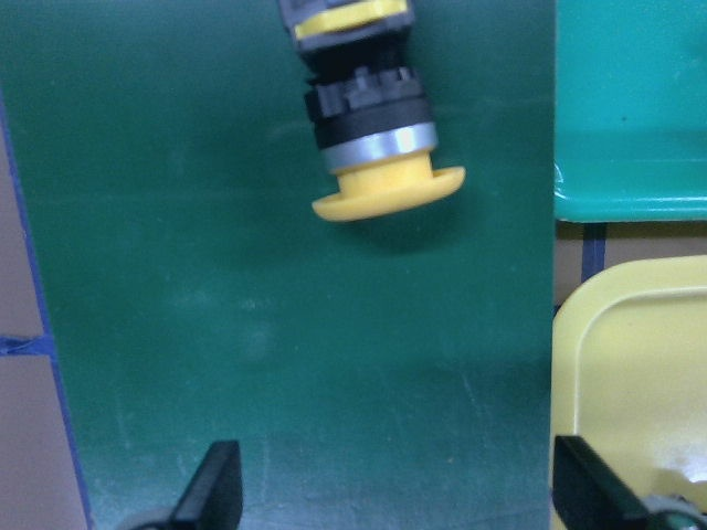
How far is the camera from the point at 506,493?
0.168 meters

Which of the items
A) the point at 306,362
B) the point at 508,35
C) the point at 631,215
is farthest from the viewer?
the point at 631,215

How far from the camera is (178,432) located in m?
0.161

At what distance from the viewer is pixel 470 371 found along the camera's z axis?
0.158 metres

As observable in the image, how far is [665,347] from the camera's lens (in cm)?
23.1

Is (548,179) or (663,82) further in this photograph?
(663,82)

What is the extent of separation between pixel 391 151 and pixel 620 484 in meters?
0.092

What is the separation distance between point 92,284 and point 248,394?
0.056 m

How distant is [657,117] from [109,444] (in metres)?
0.236

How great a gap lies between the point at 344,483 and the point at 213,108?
0.399 ft

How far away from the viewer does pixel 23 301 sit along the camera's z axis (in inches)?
8.80

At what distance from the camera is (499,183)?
0.144 metres

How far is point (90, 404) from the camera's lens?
15.8cm

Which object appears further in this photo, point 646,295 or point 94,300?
point 646,295

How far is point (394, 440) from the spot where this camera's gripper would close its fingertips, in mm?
4

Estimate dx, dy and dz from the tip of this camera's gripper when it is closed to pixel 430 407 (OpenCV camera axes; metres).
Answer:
(0.012, -0.013, 0.001)

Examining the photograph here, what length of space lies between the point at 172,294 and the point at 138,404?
0.038 metres

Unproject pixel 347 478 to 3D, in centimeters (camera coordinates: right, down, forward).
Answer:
(-0.3, 6.9, 16.6)

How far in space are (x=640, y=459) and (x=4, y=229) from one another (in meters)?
0.306

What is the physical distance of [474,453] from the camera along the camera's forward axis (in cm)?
16.4

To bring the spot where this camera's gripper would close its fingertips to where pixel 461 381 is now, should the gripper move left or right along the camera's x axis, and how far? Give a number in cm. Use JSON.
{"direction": "right", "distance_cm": 2.1}

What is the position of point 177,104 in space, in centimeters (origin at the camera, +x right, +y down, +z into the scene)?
(-4.8, -4.3, 13.9)

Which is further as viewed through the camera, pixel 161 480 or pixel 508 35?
pixel 161 480

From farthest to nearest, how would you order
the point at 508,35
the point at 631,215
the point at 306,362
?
1. the point at 631,215
2. the point at 306,362
3. the point at 508,35

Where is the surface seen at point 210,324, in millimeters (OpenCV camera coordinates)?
(-43, 18, 153)

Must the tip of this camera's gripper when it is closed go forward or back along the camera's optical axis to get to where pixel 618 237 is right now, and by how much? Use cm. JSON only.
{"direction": "forward", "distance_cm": 6.0}

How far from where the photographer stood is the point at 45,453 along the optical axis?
0.791ft
